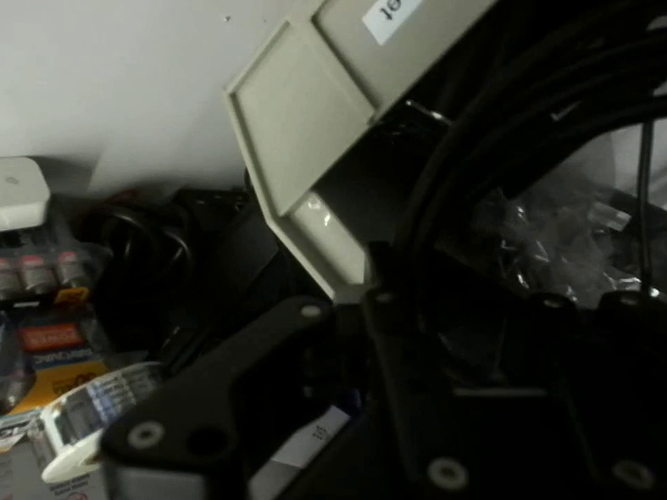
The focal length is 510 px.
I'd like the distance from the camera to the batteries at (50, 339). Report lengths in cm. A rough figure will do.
21

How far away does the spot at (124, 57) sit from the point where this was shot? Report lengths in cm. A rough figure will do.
20

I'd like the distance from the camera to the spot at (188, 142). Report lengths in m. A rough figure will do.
0.27

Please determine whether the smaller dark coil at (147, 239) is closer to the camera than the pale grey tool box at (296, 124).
no

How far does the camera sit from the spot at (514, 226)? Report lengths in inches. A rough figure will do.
10

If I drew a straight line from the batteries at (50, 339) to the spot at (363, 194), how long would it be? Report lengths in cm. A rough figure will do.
14

